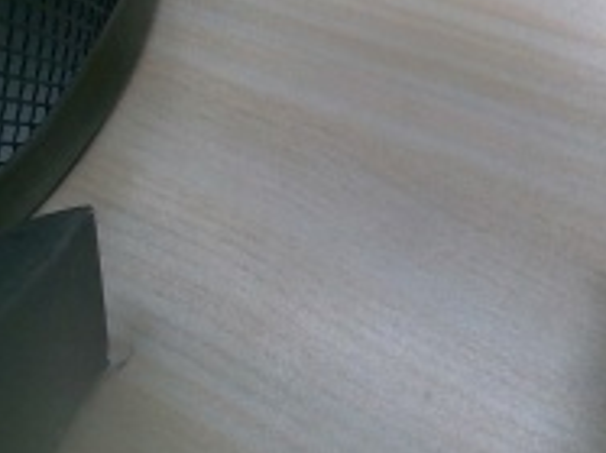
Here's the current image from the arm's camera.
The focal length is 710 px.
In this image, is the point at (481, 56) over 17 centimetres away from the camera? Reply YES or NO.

NO.

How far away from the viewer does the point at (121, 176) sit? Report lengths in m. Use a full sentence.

The depth of the point at (121, 176) is 0.119 metres.

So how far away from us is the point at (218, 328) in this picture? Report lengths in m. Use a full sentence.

The point at (218, 328) has a depth from the camera of 0.107 metres.

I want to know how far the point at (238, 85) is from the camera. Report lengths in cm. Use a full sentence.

The camera is separated from the point at (238, 85) by 12.7 centimetres.

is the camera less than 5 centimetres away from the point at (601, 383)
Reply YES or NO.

NO.

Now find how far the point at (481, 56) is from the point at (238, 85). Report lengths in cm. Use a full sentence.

As the crow flies, the point at (238, 85) to the point at (481, 56) is 4.5 centimetres.

